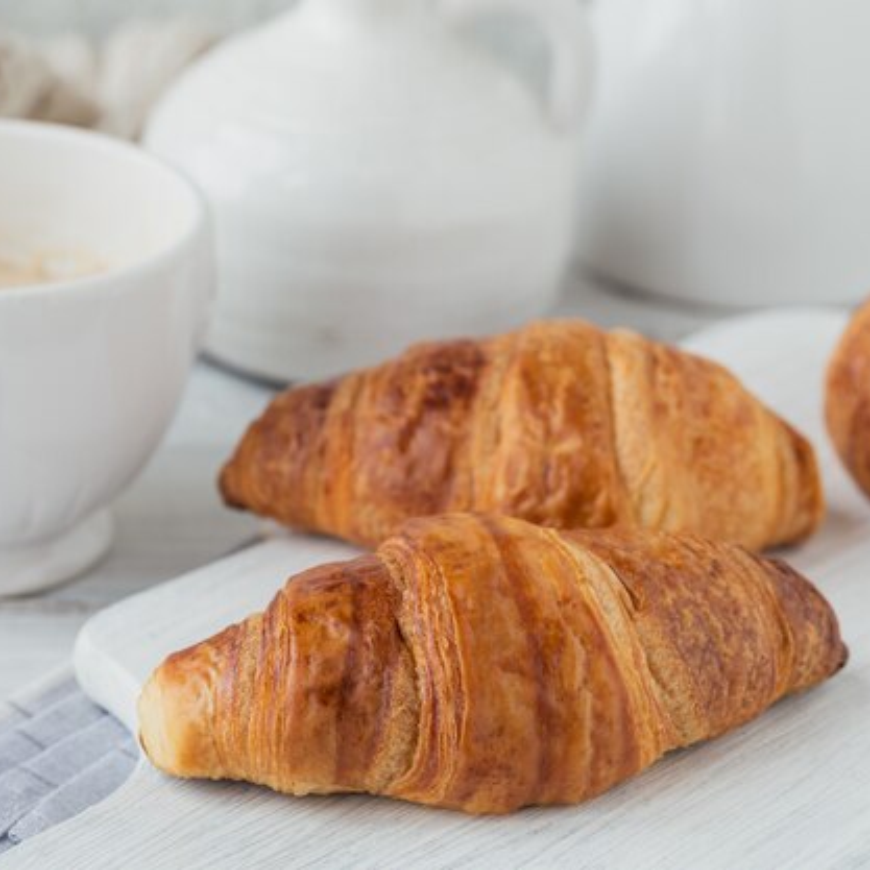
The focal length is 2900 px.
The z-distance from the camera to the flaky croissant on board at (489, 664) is 52.3cm.
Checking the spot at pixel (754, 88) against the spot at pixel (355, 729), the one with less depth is the spot at pixel (355, 729).
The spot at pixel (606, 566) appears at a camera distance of 54.4cm.
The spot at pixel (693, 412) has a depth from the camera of 60.3cm.
